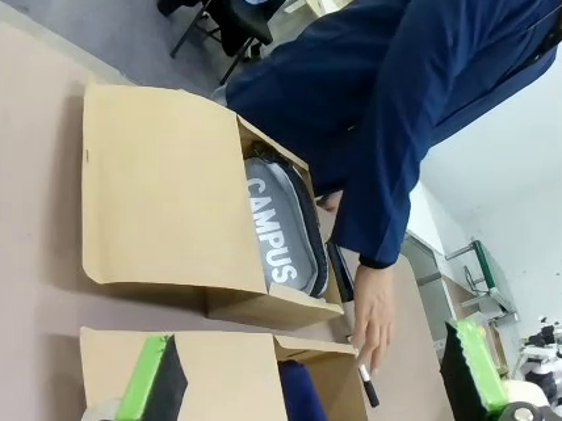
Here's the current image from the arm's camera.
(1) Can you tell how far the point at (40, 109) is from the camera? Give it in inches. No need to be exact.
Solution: approximately 17 inches
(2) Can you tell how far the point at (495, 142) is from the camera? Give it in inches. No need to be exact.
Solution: approximately 122 inches
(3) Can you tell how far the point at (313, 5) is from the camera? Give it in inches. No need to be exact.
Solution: approximately 91 inches
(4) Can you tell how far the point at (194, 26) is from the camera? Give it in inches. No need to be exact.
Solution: approximately 93 inches
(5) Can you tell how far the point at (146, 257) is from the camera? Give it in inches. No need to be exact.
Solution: approximately 16 inches
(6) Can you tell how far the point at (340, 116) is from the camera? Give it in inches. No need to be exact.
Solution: approximately 31 inches
